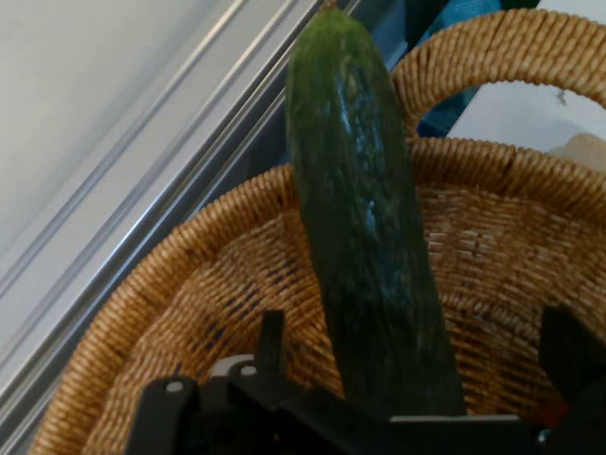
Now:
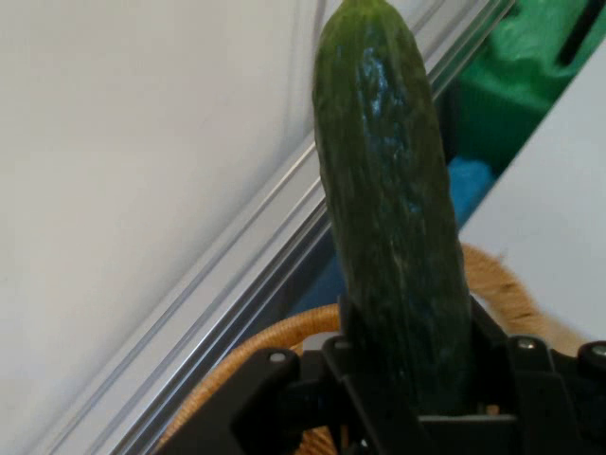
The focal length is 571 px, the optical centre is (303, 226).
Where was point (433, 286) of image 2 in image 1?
moved
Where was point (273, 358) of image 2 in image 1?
on the gripper
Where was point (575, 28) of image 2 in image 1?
out of view
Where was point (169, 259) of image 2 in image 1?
[90, 107]
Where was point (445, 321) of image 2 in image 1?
moved
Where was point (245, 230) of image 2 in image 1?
[198, 69]
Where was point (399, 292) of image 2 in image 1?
moved
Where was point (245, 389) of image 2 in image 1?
on the gripper
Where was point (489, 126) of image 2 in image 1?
out of view
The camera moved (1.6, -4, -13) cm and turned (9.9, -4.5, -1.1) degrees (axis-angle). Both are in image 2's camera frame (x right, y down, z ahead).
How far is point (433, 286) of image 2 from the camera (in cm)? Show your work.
In image 1: it moved, so can't triangulate
Estimated depth ≈ 14.1 cm
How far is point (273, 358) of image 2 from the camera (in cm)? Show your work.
In image 1: it moves with the camera, so can't triangulate
Estimated depth ≈ 13.2 cm
